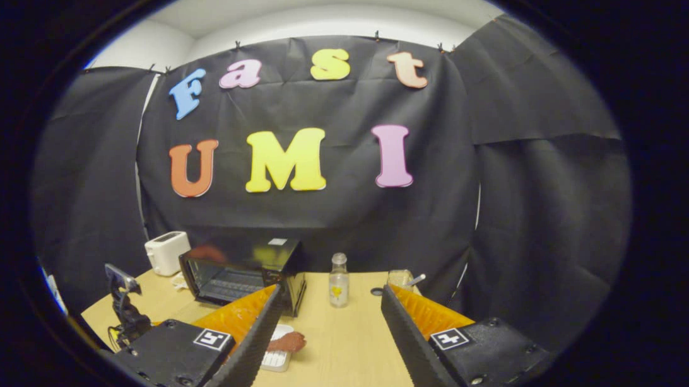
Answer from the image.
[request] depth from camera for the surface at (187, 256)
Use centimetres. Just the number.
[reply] 43.6
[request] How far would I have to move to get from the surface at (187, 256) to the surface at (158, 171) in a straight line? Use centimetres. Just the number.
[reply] 70.1
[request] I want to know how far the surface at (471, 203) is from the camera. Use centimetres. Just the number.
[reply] 80.6
